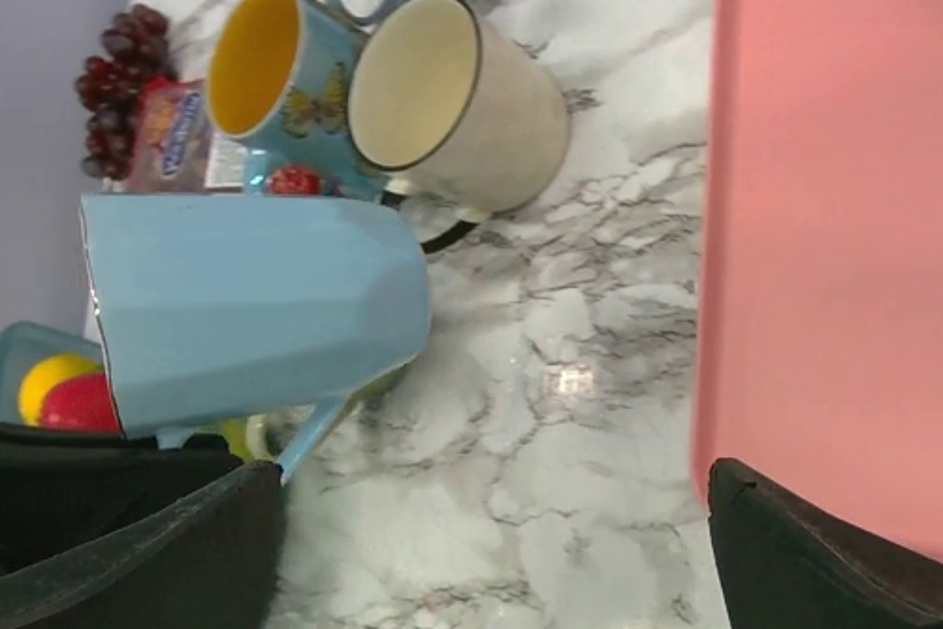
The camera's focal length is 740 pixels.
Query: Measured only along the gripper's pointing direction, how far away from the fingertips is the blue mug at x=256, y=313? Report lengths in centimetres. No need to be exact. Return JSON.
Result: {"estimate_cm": 9}
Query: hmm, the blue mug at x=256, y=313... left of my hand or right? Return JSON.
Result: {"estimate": "left"}
